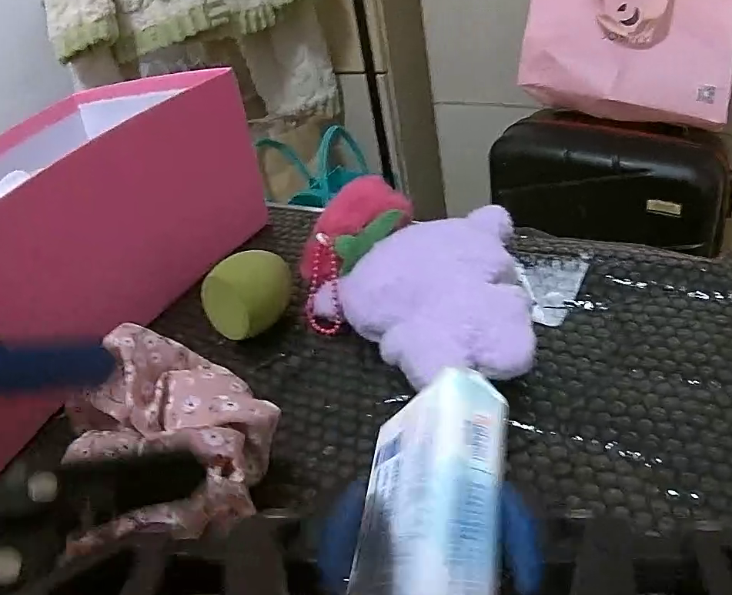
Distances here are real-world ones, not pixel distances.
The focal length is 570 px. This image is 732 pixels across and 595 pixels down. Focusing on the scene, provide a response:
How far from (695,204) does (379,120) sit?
1.685ft

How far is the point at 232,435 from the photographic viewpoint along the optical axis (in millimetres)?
177

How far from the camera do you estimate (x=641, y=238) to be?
0.744m

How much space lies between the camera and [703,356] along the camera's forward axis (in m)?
0.213

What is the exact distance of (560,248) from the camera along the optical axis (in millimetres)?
285

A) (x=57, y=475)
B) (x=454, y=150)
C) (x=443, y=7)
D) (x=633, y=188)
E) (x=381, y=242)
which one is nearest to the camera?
(x=57, y=475)

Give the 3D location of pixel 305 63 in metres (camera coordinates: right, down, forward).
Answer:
(-0.148, -0.541, 1.243)

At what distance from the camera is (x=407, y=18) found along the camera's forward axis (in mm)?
1071

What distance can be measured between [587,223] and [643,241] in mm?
86

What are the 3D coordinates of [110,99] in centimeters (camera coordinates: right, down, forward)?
(-20.5, -16.1, 40.6)

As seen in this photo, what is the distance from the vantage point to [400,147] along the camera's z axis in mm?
1181

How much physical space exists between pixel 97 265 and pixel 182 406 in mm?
130

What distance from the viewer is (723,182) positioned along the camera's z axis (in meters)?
0.675

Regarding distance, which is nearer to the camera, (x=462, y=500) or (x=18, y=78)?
(x=462, y=500)

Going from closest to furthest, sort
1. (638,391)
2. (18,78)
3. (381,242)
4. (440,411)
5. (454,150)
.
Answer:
(440,411)
(638,391)
(381,242)
(454,150)
(18,78)

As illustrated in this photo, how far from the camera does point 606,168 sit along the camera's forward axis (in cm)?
73.4

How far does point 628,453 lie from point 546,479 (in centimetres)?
3.3

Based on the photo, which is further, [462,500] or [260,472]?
[260,472]

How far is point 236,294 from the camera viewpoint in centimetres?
26.1

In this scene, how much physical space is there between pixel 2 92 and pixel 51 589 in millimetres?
1653

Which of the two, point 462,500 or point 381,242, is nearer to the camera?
point 462,500

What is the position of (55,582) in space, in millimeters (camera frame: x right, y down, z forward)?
(-47, 40, 68)

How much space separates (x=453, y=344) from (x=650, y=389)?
0.274 ft
